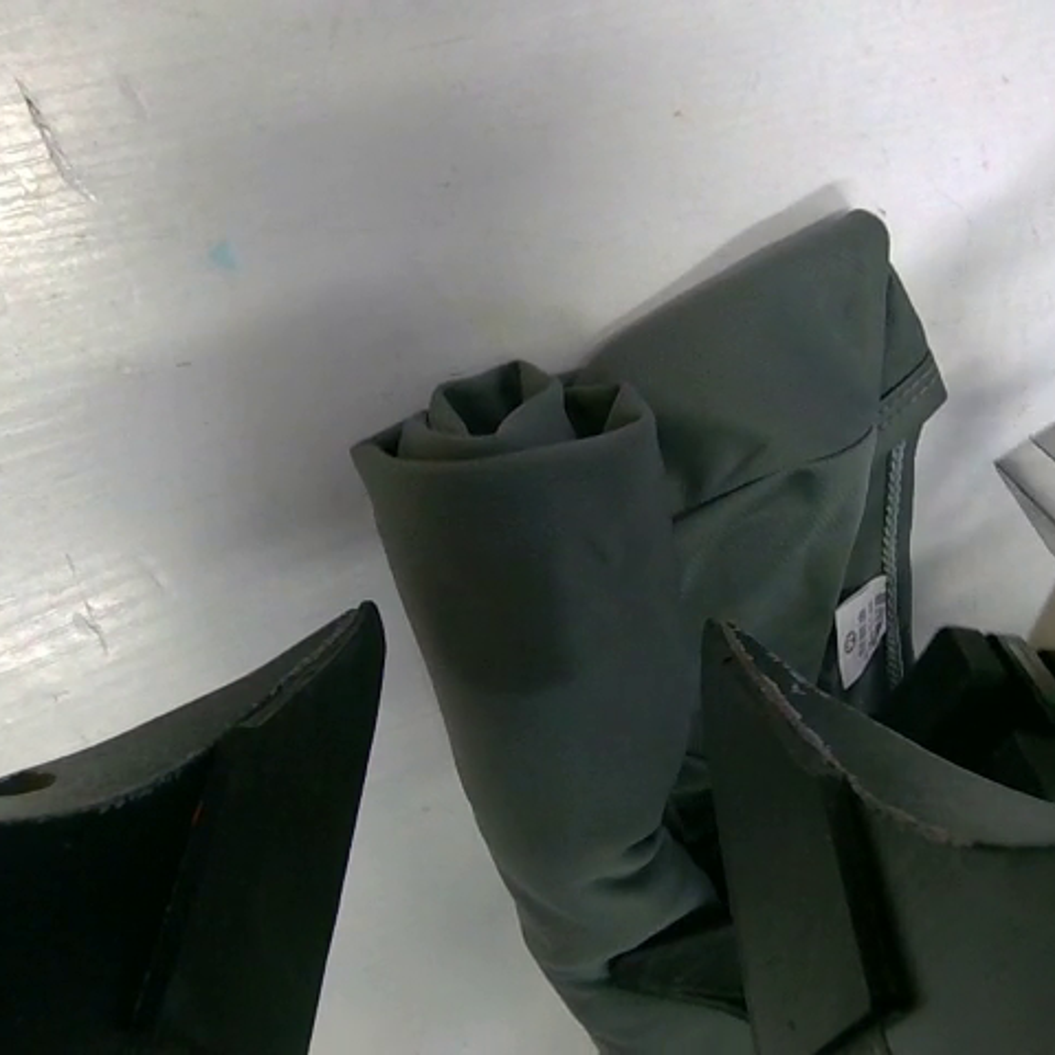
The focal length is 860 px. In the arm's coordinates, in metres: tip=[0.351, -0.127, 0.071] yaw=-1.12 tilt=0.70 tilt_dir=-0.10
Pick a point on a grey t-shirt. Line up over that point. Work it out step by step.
Grey t-shirt: at (535, 594)
Spot straight below the gripper: (501, 593)
Offset right in the image ≈ 0.007 m
Offset up in the image ≈ -0.001 m
Image right, in the arm's axes = (cos(yaw), sin(yaw)) = (cos(-1.12), sin(-1.12)) = (0.436, -0.900)
Image up, in the arm's axes = (-sin(yaw), cos(yaw)) = (0.900, 0.436)
Move = offset right × image right + offset up × image up = 0.007 × (0.436, -0.900) + (-0.001) × (0.900, 0.436) = (0.002, -0.007) m
New position = tip + move = (0.351, -0.127) + (0.002, -0.007) = (0.353, -0.134) m
Length of the move = √(0.002² + (-0.007)²) = 0.007 m
Already lined up (within 0.02 m)? 0.007 < 0.02, so yes
